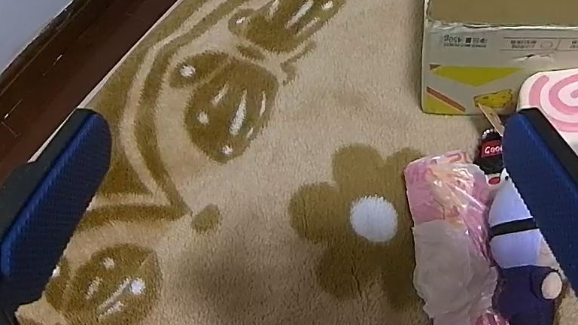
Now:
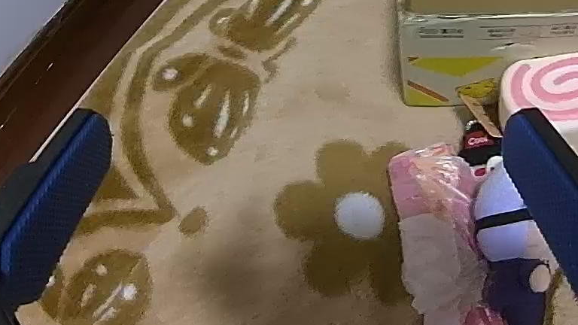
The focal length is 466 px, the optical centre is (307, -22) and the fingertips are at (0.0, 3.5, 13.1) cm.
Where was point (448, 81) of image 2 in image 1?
[467, 90]
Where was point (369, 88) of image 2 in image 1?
[387, 94]
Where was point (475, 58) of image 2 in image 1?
[495, 68]
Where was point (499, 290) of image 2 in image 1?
[509, 297]
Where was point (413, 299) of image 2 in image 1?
[424, 304]
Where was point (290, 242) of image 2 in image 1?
[302, 243]
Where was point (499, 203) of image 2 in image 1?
[514, 211]
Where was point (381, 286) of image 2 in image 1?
[392, 290]
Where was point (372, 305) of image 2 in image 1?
[383, 309]
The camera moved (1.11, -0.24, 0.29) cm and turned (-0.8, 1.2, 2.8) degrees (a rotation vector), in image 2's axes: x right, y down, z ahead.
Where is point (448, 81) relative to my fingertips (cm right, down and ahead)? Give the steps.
In image 1: (467, 90)
Lens distortion: too large to triangulate
Estimated depth ~ 29.5 cm
Right of the camera ~ 9.5 cm
Down from the camera ~ 6.8 cm
Offset = (right, down, depth) - fingertips = (9.5, 6.8, 29.5) - (0.0, 3.5, 13.1) = (9.5, 3.3, 16.4) cm
Between the fingers? no
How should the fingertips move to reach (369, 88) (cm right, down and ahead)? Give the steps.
In image 1: (387, 94)
Lens distortion: too large to triangulate
Estimated depth ~ 35.0 cm
Right of the camera ~ 4.8 cm
Down from the camera ~ 8.4 cm
Offset = (right, down, depth) - fingertips = (4.8, 8.4, 35.0) - (0.0, 3.5, 13.1) = (4.8, 4.9, 21.9) cm
Between the fingers? no
